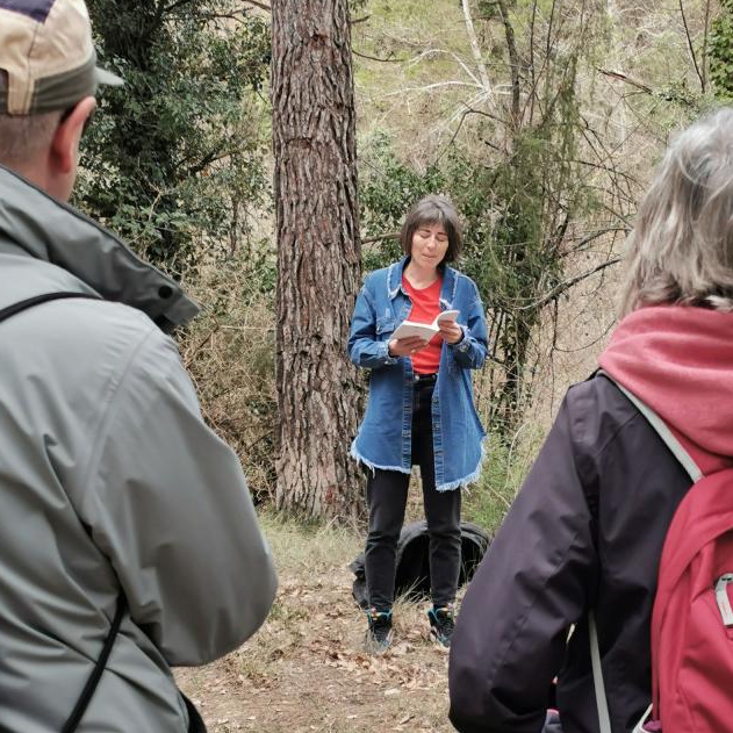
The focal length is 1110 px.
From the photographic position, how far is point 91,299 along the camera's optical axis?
1.56 m

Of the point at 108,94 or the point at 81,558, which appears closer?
the point at 81,558

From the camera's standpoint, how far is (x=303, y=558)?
24.7 ft

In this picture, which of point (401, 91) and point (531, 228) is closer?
point (531, 228)

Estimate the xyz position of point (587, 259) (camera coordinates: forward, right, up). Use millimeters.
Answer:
(12383, 2485, 1203)

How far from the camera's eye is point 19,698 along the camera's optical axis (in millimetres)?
1451

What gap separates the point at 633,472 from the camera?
5.67 ft

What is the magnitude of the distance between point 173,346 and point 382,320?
3951mm

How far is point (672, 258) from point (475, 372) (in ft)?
32.0

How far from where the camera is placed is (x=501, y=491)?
8.51m

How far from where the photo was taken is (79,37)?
1.65m

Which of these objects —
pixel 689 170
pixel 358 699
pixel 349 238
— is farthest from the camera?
pixel 349 238

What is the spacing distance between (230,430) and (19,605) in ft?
32.1

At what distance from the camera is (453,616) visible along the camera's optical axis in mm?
5934

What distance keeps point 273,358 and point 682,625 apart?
9.77 metres

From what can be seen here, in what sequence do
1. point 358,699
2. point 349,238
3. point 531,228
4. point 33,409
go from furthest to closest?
point 531,228 → point 349,238 → point 358,699 → point 33,409

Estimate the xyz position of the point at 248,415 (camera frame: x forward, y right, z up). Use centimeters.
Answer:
(1123, -120, -49)

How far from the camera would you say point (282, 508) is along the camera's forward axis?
29.0 ft

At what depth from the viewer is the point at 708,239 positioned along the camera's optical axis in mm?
1763

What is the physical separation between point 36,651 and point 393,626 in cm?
484

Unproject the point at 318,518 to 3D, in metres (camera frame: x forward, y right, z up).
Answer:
(8.62, -0.37, -1.18)

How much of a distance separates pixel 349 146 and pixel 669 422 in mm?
7083

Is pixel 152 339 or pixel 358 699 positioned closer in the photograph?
pixel 152 339
